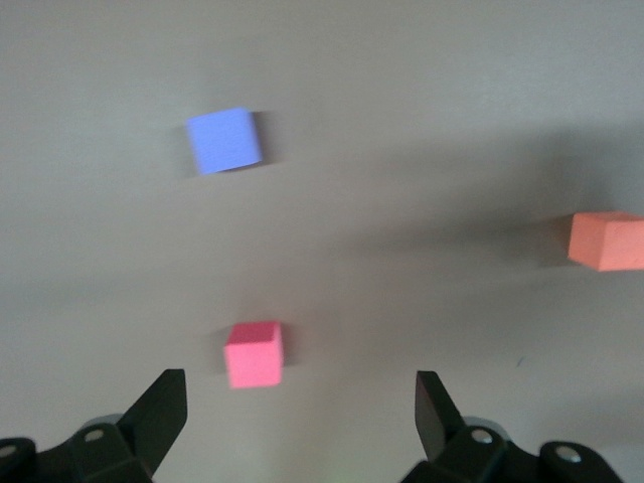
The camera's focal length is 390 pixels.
Along the gripper's pointing direction, how far is the fingertip plane from the purple-blue cube, in cm? 26.9cm.
The purple-blue cube sits on which side of the fingers, left or right? Left.
Tell me whether the jaws would still fall short of the block at (254, 352) once pushed 70cm along their axis. Nope.
Do we move right or left to line up with the block at (254, 352)? Left.
